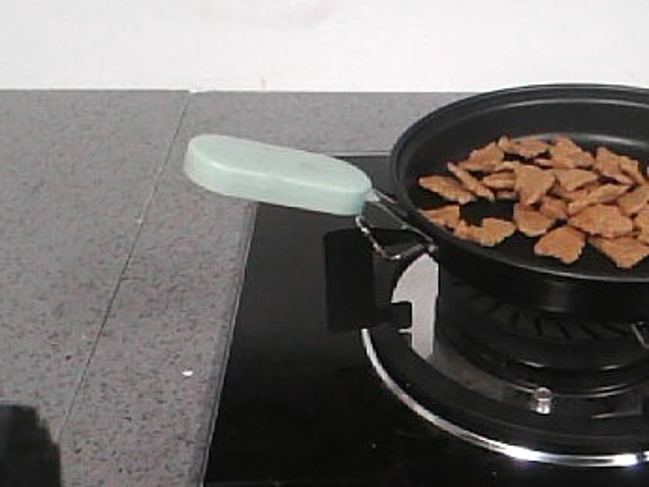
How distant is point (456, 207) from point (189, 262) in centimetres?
15.9

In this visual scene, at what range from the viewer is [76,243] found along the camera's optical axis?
1.628 feet

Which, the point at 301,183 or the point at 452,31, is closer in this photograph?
the point at 301,183

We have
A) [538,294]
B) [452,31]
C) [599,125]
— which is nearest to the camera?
[538,294]

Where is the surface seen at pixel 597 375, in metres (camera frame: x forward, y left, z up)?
(0.355, -0.107, -0.052)

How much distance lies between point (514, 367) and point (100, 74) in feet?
1.331

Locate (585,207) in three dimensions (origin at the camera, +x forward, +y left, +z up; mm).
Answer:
(357, -103, 14)

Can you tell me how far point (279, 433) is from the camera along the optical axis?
36.7cm

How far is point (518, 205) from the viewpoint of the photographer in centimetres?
37.3

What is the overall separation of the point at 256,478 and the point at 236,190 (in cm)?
11.2

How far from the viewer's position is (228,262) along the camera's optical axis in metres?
0.478

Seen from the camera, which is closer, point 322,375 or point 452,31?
point 322,375

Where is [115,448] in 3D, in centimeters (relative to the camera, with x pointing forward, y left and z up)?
(36.9, 8.1, -8.1)

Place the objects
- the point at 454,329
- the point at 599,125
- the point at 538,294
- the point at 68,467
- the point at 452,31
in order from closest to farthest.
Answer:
1. the point at 538,294
2. the point at 68,467
3. the point at 454,329
4. the point at 599,125
5. the point at 452,31

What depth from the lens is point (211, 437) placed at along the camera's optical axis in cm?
36.8

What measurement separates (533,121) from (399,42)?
0.715 ft

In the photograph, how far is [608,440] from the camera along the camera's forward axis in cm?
33.5

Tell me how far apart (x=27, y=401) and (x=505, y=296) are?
205mm

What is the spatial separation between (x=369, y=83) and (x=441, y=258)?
1.097 ft

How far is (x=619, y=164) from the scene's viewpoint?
39.4 centimetres

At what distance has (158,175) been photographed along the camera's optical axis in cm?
55.6

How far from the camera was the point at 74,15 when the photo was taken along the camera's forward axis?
63.5 centimetres

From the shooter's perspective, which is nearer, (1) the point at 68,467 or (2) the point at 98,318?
(1) the point at 68,467
